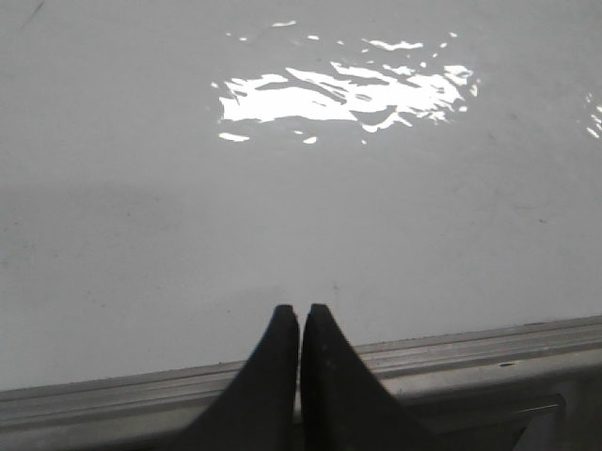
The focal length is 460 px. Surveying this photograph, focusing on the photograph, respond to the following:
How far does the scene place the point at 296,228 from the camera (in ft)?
0.549

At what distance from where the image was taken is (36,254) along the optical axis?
0.497 ft

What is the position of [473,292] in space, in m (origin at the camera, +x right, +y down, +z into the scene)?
(0.064, 0.032, 0.173)

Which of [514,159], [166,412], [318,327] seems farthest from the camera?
[514,159]

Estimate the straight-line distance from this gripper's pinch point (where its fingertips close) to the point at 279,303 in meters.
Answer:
0.048

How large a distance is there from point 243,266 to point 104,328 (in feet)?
0.158

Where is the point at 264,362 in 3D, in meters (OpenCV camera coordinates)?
(-0.007, 0.028, 0.085)

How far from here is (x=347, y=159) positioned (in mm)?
175

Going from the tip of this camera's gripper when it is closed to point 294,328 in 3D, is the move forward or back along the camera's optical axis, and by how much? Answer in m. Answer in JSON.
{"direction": "back", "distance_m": 0.018}

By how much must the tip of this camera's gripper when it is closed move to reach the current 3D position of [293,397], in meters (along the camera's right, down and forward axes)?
(-0.001, -0.002, -0.040)

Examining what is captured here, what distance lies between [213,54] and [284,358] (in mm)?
125

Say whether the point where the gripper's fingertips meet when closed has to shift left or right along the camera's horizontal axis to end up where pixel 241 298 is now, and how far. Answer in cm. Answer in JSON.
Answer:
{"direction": "left", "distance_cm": 2.0}

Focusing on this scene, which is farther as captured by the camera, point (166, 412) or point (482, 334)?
point (482, 334)

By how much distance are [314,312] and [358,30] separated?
0.124m

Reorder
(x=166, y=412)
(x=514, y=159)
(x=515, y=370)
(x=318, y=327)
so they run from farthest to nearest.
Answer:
(x=514, y=159)
(x=515, y=370)
(x=166, y=412)
(x=318, y=327)

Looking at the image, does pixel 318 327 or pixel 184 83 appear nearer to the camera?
pixel 318 327

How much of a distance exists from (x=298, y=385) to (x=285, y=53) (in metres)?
0.125

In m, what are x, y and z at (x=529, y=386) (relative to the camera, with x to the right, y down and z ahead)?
(0.078, 0.062, 0.161)

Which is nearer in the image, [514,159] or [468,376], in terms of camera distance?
[468,376]

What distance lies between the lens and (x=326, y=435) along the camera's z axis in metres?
0.064

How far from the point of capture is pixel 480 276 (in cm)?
17.5

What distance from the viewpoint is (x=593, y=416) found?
17.6 cm

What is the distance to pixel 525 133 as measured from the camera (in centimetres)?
19.0

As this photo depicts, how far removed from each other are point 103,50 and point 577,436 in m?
0.227

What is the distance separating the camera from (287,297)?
162 millimetres

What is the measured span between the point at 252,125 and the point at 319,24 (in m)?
0.049

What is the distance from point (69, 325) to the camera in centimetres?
15.0
